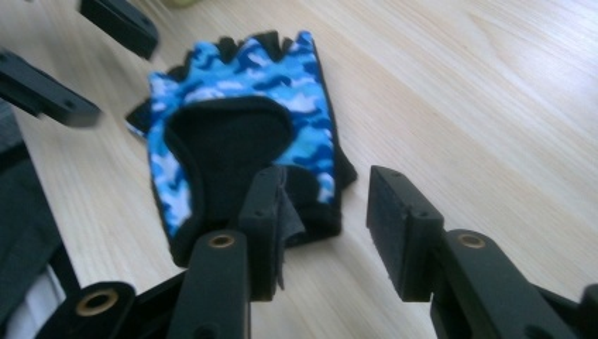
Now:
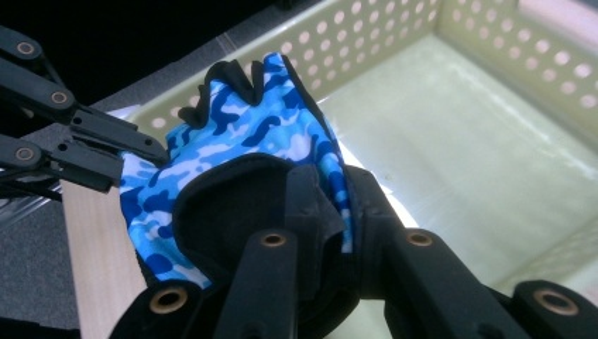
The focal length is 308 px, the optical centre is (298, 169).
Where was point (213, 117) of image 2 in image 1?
moved
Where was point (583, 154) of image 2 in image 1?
out of view
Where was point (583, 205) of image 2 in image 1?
out of view
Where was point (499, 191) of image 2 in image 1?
out of view
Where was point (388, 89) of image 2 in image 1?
out of view
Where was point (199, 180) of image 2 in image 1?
moved
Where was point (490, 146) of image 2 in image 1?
out of view
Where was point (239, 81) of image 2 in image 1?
moved
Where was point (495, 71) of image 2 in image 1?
out of view
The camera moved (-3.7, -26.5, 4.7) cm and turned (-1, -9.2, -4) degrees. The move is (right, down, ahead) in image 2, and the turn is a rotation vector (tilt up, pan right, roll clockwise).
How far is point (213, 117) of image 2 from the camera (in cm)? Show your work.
Match in image 1: it moved, so can't triangulate
Depth ~ 10.9 cm
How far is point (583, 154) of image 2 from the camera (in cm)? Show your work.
Match in image 1: out of view, so can't triangulate
Depth ~ 20.4 cm
